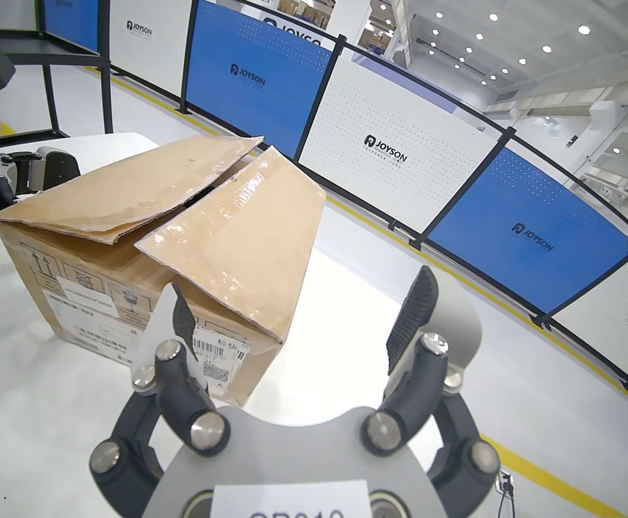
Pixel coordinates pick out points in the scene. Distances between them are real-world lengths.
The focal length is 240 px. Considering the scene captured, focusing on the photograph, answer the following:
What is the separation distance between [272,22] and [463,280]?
2891mm

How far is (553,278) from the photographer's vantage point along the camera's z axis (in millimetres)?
2028

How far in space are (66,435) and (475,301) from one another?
96.82 inches

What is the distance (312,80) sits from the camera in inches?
79.14

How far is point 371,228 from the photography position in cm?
217.4

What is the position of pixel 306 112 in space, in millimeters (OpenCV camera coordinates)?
(5, -1410, 2176)

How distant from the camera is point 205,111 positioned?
2.500 m

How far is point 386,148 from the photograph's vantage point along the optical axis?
208.4cm

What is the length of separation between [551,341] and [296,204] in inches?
118.00

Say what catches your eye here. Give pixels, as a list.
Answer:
- box (97, 274)

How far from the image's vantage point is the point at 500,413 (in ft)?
4.124

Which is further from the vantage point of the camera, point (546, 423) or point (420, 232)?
point (420, 232)

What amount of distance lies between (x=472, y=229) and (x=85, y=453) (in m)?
2.673

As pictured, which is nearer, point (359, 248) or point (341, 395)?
point (341, 395)

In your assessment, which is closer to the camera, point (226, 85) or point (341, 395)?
point (341, 395)

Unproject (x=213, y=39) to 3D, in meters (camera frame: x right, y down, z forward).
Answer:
(-0.866, -2.101, 2.061)

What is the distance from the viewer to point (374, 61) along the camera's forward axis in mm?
1779

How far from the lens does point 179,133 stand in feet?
6.734
